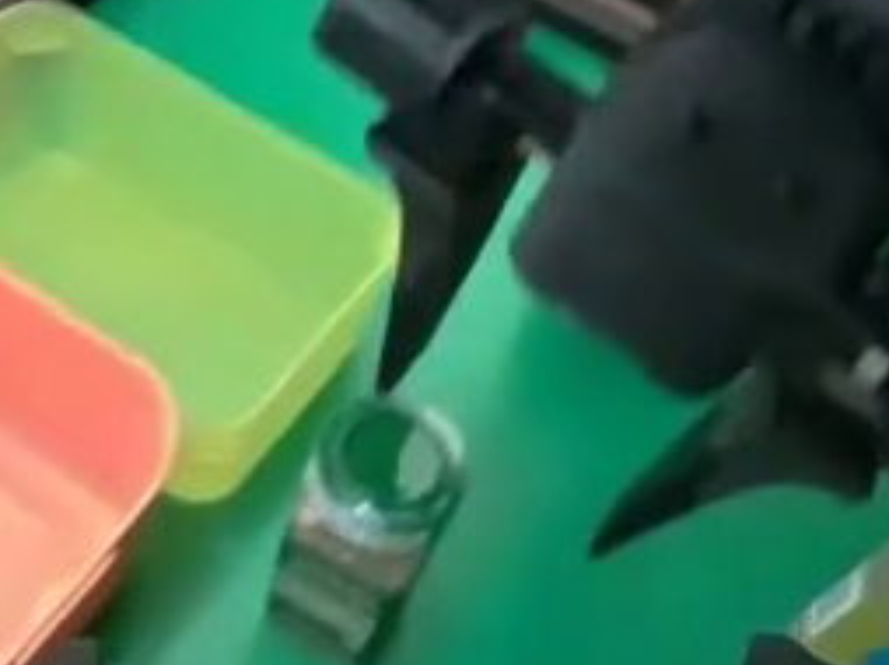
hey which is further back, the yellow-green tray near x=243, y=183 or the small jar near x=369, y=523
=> yellow-green tray
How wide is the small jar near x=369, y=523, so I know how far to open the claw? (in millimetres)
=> 42
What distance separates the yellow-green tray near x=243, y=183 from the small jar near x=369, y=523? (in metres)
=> 0.187
